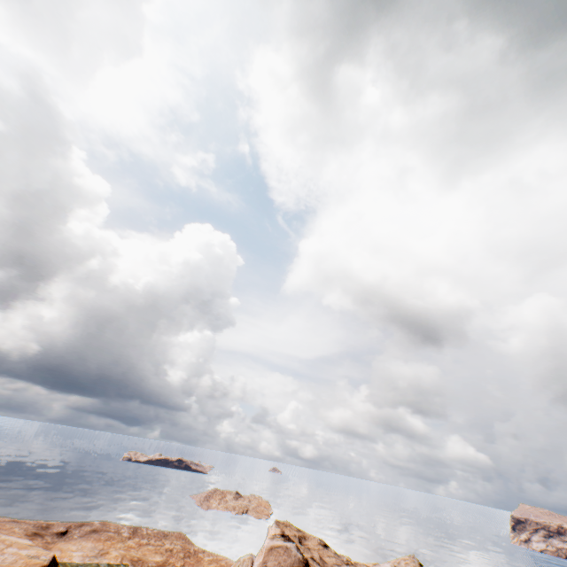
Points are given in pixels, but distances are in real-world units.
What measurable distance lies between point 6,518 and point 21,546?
10.1 m

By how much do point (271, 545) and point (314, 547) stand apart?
1791 centimetres

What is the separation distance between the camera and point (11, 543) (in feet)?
84.1

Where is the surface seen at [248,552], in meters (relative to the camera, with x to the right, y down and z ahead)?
(-7.63, 58.63, 61.81)

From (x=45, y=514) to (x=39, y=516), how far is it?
1725 mm

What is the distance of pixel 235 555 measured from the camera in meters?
58.7

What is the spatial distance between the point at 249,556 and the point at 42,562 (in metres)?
23.4

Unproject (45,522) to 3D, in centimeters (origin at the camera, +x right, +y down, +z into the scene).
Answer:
(-2892, 2903, 3447)

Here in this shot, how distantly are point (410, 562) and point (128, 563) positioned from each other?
36.4 m

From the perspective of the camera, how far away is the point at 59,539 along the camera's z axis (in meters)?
32.7

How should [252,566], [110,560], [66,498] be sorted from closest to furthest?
[110,560]
[252,566]
[66,498]

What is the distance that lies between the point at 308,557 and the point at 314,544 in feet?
44.0

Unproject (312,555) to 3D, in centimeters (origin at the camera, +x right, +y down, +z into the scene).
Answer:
(407, 3837, 4006)

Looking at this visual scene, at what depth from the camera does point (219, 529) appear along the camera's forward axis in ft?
238

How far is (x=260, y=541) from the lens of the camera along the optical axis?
6956cm

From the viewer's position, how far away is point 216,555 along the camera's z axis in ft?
132

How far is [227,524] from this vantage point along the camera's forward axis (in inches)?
3076

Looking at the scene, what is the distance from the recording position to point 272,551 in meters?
35.5

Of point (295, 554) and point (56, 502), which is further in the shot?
point (56, 502)

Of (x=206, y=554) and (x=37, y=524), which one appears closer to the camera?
(x=37, y=524)

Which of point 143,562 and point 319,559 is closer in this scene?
point 143,562

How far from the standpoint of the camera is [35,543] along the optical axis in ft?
97.5

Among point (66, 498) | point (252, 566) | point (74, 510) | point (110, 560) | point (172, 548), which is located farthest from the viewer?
point (66, 498)
